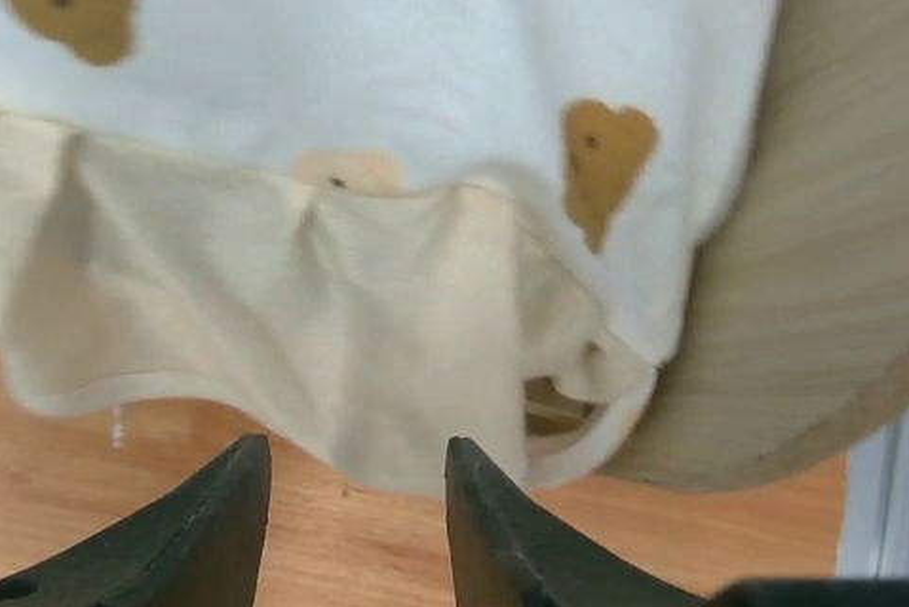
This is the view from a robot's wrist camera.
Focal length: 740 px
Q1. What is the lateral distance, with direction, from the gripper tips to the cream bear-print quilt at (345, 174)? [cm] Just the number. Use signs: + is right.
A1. -0.5

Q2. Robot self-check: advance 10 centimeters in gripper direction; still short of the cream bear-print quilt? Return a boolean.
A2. false

